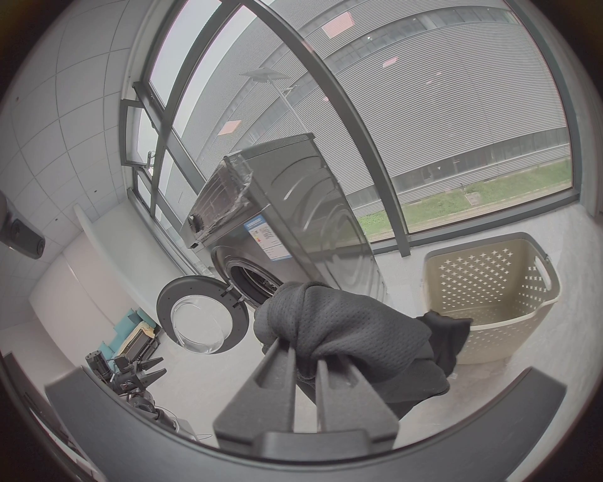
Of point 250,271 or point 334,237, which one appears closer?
point 334,237

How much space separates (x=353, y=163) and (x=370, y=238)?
55.6 centimetres

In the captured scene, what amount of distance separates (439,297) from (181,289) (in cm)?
105.2

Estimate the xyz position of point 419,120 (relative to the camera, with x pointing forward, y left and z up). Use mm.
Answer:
(583, -584, 601)

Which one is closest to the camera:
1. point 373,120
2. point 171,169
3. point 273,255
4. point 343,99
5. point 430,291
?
point 273,255

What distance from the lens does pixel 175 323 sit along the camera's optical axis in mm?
589

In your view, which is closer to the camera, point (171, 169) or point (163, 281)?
point (171, 169)

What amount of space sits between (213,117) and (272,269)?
54.88 inches

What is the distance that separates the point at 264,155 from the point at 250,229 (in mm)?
165

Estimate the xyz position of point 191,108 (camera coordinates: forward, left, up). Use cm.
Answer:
(102.9, 98.8, 118.4)

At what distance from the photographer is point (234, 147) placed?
3.735ft

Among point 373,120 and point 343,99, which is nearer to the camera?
point 343,99

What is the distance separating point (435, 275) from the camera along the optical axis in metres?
0.447

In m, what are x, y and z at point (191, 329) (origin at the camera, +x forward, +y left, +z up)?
(0.605, 0.510, -0.409)

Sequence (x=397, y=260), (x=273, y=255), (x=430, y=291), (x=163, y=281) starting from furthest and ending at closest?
1. (x=163, y=281)
2. (x=397, y=260)
3. (x=430, y=291)
4. (x=273, y=255)

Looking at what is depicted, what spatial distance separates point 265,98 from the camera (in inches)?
31.70

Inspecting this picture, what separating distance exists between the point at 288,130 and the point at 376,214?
775 mm

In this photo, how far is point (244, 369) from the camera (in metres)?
0.835

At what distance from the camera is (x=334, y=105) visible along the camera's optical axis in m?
0.601

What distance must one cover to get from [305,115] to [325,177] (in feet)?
1.930

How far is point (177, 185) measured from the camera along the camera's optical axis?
1.837 m

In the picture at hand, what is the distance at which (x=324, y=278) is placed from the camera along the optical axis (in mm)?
387

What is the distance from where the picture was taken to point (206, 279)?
0.625 metres
